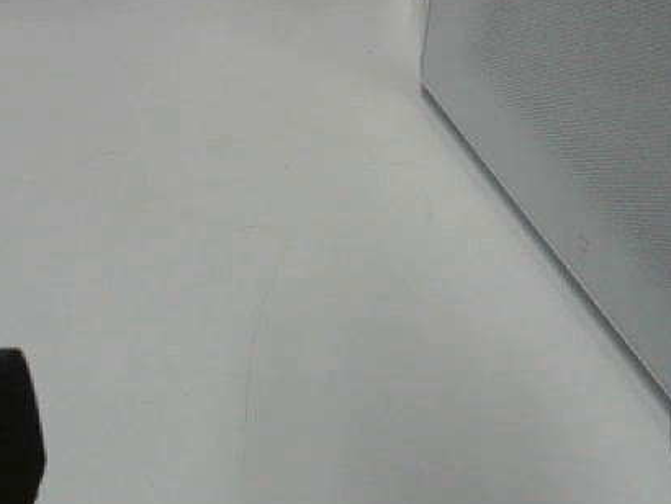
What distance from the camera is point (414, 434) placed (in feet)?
1.254

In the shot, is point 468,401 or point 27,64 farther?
point 27,64

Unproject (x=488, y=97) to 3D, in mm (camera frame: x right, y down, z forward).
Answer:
(88, -89, 458)

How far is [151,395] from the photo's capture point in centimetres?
39.3

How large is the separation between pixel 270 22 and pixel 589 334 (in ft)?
1.052

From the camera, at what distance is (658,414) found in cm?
39.2

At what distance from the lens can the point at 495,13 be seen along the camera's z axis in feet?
1.393

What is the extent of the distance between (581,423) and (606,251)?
8.6cm

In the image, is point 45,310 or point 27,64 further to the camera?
point 27,64

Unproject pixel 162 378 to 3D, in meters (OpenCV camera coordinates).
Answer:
(-0.083, 0.061, 0.398)

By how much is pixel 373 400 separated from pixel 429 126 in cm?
20.0

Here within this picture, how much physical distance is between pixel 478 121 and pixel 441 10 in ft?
0.230

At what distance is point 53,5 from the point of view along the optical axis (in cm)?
58.7

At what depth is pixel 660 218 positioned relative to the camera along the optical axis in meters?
0.358

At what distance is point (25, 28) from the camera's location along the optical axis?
570 mm

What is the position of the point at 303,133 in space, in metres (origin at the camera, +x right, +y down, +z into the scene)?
(-0.020, -0.075, 0.509)

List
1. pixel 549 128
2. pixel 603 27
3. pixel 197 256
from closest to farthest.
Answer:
1. pixel 603 27
2. pixel 549 128
3. pixel 197 256

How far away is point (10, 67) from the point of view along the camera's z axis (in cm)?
54.3

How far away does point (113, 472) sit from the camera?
369 millimetres

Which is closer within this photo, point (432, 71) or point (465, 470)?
point (465, 470)

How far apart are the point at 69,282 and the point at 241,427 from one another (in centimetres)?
12.7

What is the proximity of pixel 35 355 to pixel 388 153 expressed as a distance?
0.763ft

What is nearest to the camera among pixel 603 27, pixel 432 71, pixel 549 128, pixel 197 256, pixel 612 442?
pixel 603 27
